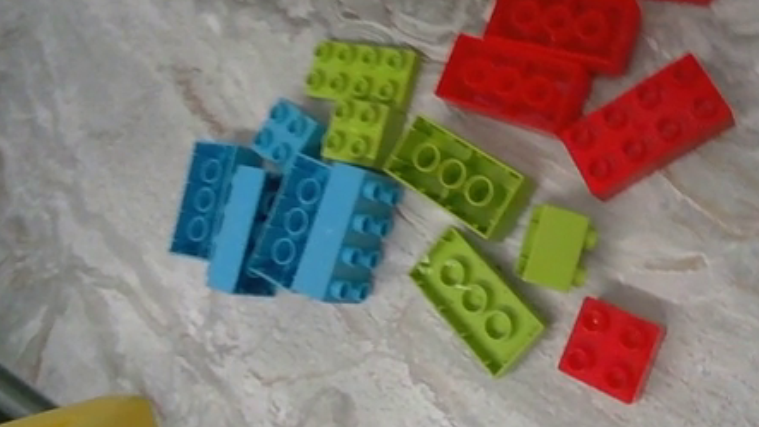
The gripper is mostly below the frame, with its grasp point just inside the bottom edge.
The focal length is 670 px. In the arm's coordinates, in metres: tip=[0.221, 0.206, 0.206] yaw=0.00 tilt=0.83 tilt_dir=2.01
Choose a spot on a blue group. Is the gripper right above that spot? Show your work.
Blue group: at (292, 223)
Spot straight below the gripper: (693, 381)
Error right in the picture ≈ -0.182 m
Error up in the picture ≈ 0.077 m
Picture right, in the arm's axes = (cos(yaw), sin(yaw)) = (cos(0.00), sin(0.00)) = (1.000, 0.000)
Picture up, in the arm's axes = (-sin(yaw), cos(yaw)) = (0.000, 1.000)
Move = error right * picture right + error up * picture up = -0.182 * (1.000, 0.000) + 0.077 * (0.000, 1.000) = (-0.182, 0.077) m
Goal = tip + move = (0.221, 0.206) + (-0.182, 0.077) = (0.039, 0.283) m
Length of the move = sqrt((-0.182)^2 + 0.077^2) = 0.198 m
Lined up (within 0.02 m)? 0.198 >= 0.02, so no
